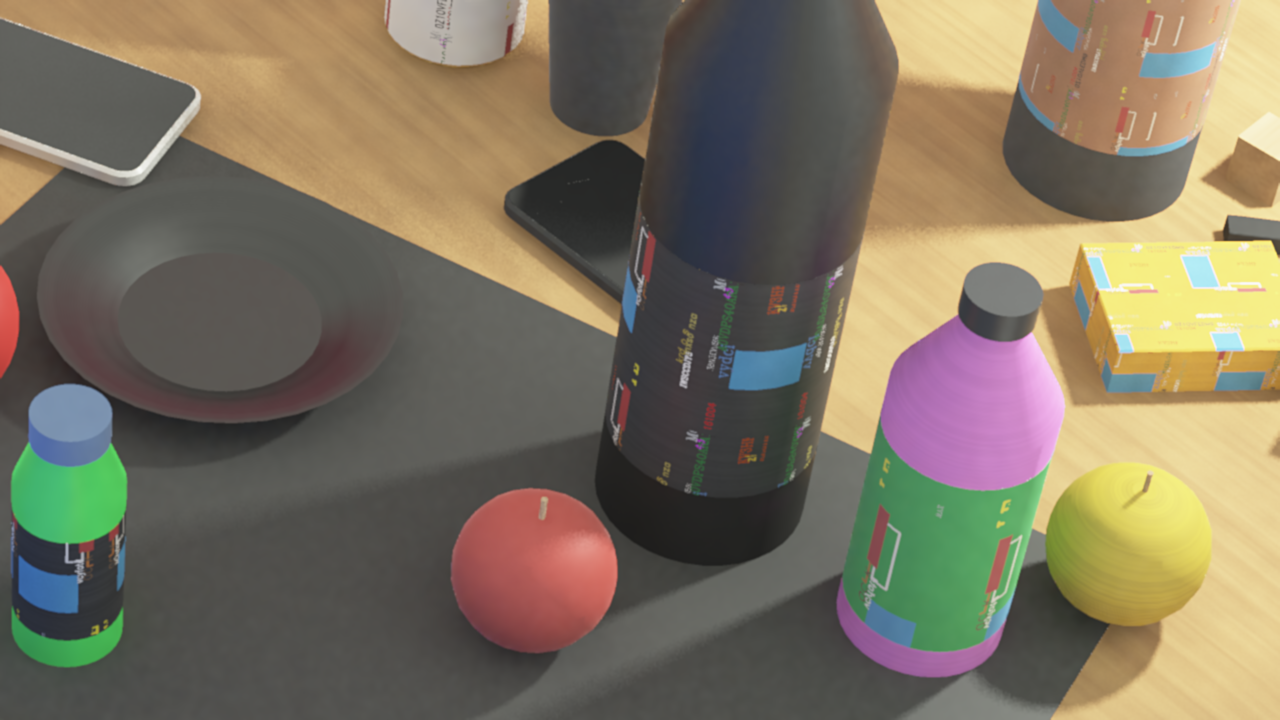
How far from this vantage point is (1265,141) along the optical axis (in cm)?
164.0

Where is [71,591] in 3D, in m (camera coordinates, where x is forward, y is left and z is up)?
(1.325, 0.214, -0.087)

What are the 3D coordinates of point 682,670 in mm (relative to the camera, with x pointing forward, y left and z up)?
(1390, -17, -123)

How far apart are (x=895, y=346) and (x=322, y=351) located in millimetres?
253

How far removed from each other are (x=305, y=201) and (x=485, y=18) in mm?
146

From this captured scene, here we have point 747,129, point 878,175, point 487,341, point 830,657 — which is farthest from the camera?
point 878,175

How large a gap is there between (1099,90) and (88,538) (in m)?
0.525

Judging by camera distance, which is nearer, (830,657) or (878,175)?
(830,657)

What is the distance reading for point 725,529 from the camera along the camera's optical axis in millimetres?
1420

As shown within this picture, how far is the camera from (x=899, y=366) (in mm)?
1342

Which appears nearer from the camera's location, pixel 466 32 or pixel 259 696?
pixel 259 696

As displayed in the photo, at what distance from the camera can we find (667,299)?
1.350 m

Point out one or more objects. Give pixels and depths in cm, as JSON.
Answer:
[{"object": "bottle", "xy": [953, 483], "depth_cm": 133.0}, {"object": "box", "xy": [1181, 314], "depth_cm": 154.5}]

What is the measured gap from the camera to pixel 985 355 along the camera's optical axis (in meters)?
1.311

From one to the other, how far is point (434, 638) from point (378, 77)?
35.0cm

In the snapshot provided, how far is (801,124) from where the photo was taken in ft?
4.186

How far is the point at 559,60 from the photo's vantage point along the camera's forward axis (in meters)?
1.605

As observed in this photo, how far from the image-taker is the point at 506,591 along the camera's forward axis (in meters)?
1.349
